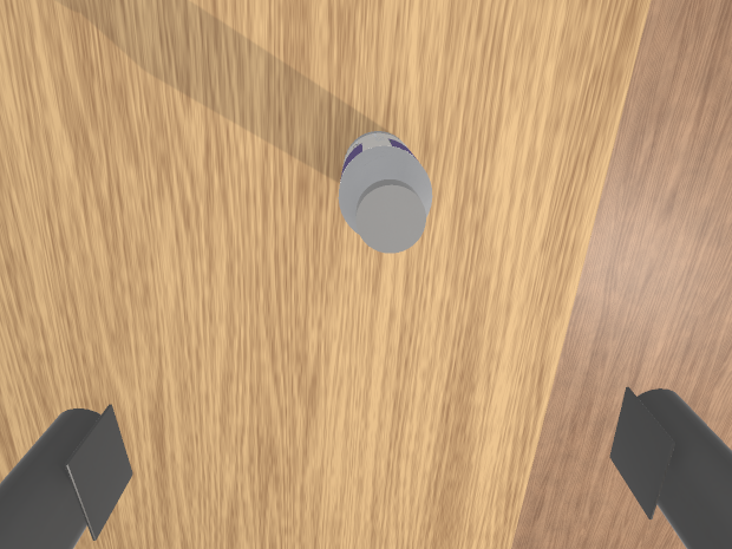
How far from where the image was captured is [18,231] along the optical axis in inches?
13.75

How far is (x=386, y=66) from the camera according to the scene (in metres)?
0.312

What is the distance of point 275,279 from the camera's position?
0.366 meters

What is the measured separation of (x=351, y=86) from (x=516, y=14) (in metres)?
0.114

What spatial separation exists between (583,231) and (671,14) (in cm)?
77.4

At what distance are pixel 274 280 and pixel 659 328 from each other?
3.477 feet

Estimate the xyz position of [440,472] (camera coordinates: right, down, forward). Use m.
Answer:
(0.070, 0.185, 0.440)

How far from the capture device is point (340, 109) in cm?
32.1

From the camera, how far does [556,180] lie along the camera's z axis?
1.118 ft

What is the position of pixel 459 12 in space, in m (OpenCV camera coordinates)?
(0.059, -0.165, 0.301)

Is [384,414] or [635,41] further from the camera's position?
[384,414]

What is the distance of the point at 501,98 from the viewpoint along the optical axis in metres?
0.320

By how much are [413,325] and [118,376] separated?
24.7 centimetres

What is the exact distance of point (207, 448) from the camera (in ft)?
1.393

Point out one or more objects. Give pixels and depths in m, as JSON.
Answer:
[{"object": "bottle", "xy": [387, 200], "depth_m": 0.199}]

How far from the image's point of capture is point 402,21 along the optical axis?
30.2 cm

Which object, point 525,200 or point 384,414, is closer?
point 525,200
